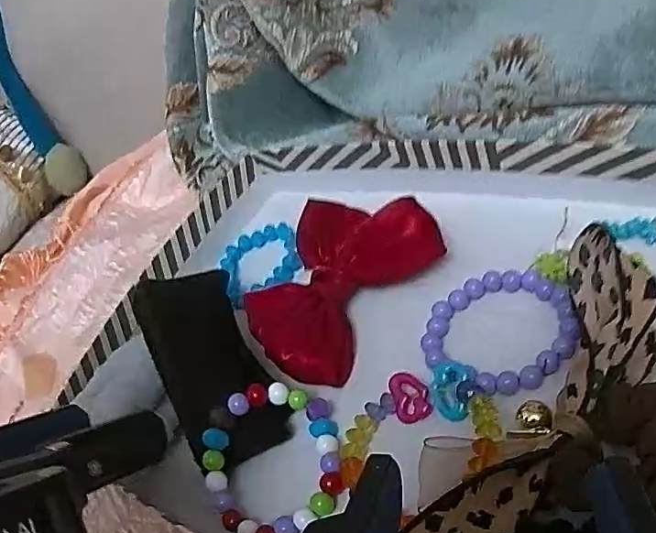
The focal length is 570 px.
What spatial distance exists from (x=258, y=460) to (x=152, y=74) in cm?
49.6

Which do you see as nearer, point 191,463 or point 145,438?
point 145,438

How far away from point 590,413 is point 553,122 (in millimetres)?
190

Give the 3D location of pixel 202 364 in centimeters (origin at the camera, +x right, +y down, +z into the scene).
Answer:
(-5.9, 4.3, 25.1)

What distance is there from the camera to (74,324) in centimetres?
41.8

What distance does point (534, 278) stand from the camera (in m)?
0.237

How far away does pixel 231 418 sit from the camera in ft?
0.767

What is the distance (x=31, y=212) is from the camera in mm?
729

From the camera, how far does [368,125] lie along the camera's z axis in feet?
1.263

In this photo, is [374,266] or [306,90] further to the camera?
[306,90]

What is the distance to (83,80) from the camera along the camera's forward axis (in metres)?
0.658

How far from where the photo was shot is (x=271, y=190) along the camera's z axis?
1.303 feet

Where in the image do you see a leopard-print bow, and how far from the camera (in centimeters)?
[475, 523], 15.2 centimeters

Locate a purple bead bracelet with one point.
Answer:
(494, 321)

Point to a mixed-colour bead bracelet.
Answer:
(265,523)

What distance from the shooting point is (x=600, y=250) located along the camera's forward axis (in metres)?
0.186

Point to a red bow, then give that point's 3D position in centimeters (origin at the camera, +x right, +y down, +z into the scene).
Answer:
(338, 294), at (0.5, 1.4, 27.6)

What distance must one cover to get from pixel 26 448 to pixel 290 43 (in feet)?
1.002

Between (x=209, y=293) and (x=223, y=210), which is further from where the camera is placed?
(x=223, y=210)

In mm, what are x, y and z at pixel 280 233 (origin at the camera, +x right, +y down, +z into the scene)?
(-30, -21, 354)

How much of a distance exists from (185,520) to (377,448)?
9.6cm
